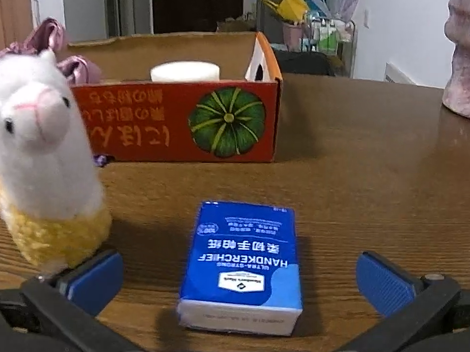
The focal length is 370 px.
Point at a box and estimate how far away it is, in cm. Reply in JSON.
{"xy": [239, 284], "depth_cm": 15.2}
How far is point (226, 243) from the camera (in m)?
0.174
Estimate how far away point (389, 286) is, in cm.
10.8
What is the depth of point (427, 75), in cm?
99.6
